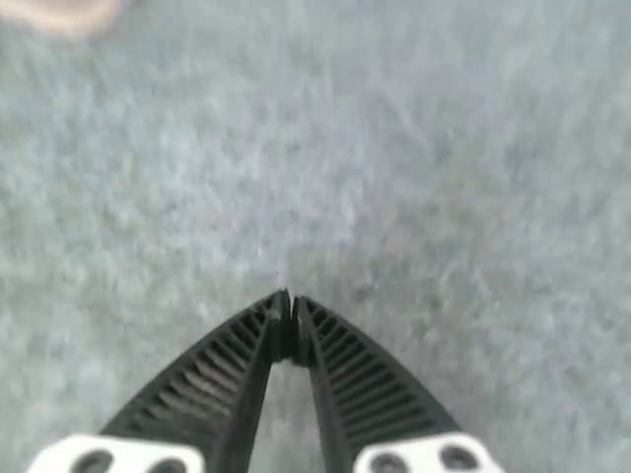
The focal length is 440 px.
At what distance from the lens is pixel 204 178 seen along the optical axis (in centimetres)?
16.6

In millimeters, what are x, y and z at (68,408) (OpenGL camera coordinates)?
(-79, -53, -137)

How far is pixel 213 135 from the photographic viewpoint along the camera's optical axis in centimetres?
17.2

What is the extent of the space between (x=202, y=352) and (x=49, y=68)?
0.466ft

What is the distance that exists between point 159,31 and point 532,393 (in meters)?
0.199

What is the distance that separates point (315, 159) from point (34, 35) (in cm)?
12.1

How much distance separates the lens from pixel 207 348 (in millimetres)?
102

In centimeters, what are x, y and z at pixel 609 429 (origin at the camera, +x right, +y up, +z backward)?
(9.7, -6.6, -15.2)

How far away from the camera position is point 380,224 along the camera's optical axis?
0.167 m

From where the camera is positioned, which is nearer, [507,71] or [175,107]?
[175,107]

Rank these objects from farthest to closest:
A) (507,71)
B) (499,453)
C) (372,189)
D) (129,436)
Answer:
(507,71)
(372,189)
(499,453)
(129,436)

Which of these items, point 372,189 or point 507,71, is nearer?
point 372,189

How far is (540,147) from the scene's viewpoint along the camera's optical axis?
0.184 meters

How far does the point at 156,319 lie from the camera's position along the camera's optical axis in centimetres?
14.8

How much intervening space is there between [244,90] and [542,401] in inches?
6.28

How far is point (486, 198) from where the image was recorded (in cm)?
17.4

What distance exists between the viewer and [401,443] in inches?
2.99

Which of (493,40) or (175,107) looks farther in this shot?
(493,40)

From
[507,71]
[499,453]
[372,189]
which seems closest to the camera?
[499,453]

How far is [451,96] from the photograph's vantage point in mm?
188

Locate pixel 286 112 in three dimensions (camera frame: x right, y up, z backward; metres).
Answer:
(-0.016, 0.050, -0.178)

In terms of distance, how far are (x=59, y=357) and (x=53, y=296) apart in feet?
0.066
